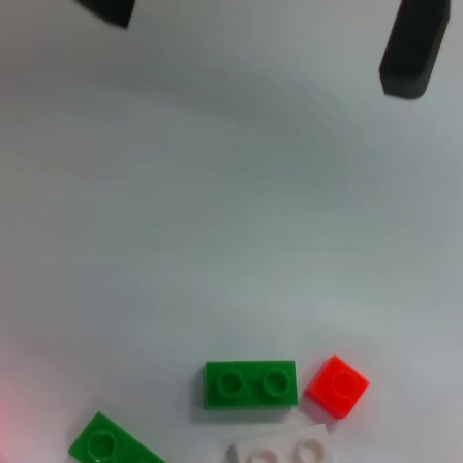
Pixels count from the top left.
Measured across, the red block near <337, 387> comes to 1.6cm.
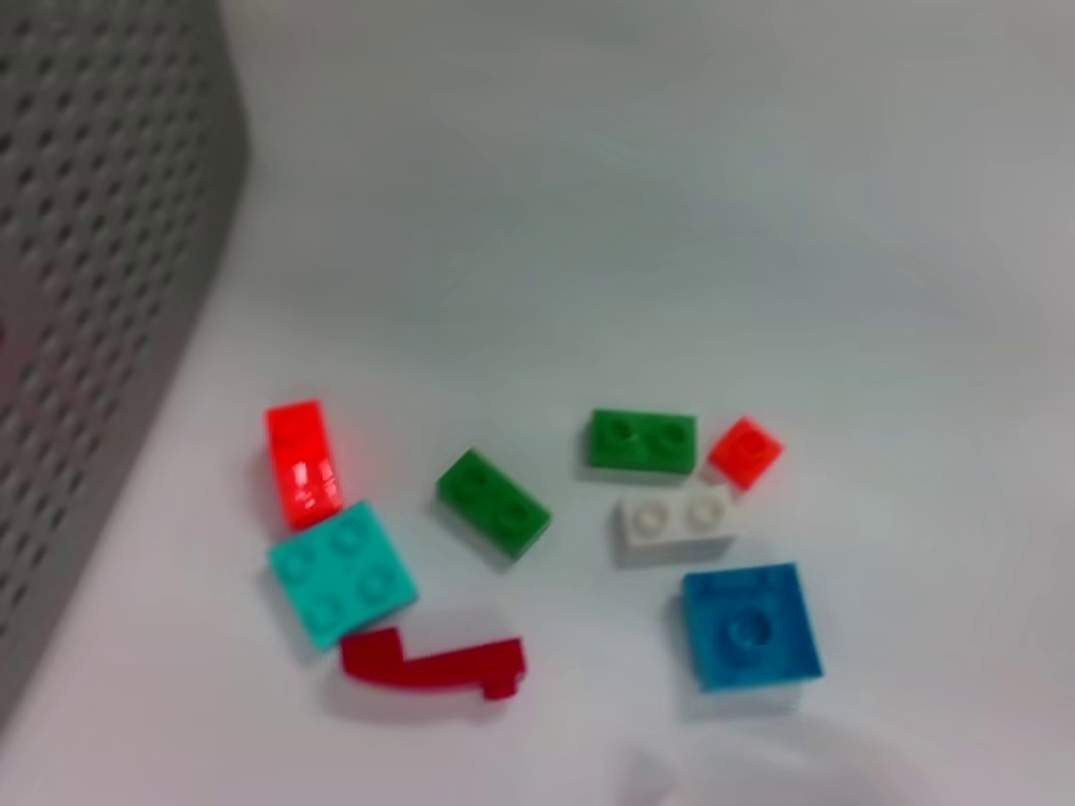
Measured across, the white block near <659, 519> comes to 1.5cm.
